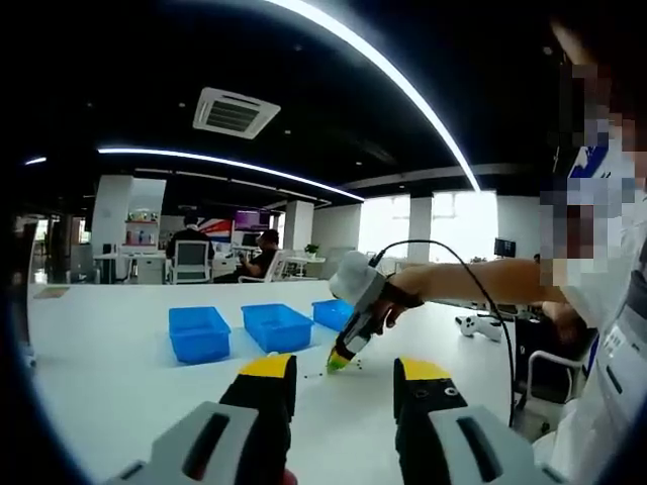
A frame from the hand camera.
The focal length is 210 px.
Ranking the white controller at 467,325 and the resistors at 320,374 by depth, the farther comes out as the white controller.
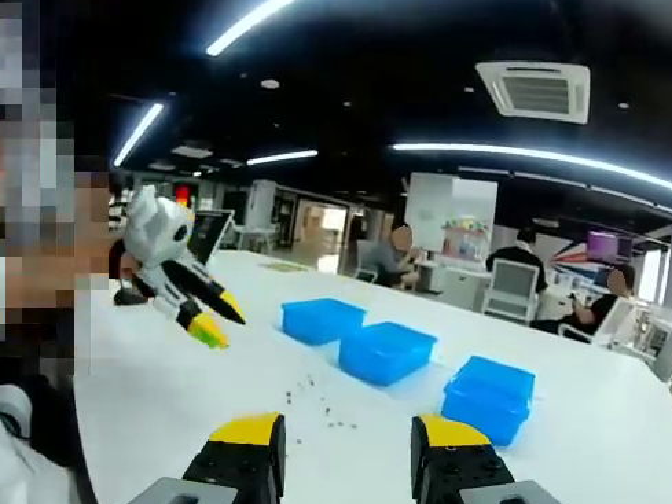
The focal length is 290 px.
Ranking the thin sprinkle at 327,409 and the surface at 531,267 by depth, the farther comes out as the surface at 531,267.
